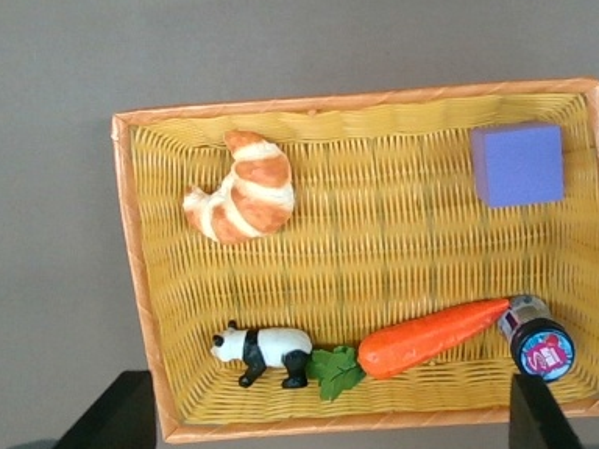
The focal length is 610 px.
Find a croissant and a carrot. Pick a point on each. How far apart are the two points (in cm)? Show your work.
Croissant: at (251, 205), depth ≈ 50.1 cm
Carrot: at (401, 346), depth ≈ 53.2 cm
Offset in the image plane ≈ 17.8 cm
Depth offset = 53.2 − 50.1 = 3.1 cm
Straight-line distance = √(offset in the image plane² + depth offset²) = √(17.8² + 3.1²) = 18.1 cm
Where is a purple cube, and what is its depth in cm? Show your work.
Location: (515, 158)
Opposite edges: (473, 168), (561, 161)
Apparent size = √((561 − 473)² + (168 − 161)²) = 88 px
Physical size ≈ 7.2 cm
Depth = focal length × physical size / apparent size = 610 × 7.2 / 88 = 49.9 cm
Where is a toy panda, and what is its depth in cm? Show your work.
Location: (269, 346)
Opposite edges: (212, 351), (307, 363)
Apparent size = √((307 − 212)² + (363 − 351)²) = 96 px
Physical size ≈ 8.6 cm
Depth = focal length × physical size / apparent size = 610 × 8.6 / 96 = 54.6 cm
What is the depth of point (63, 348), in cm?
57.0
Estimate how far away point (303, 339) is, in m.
0.540
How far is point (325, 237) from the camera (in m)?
0.554
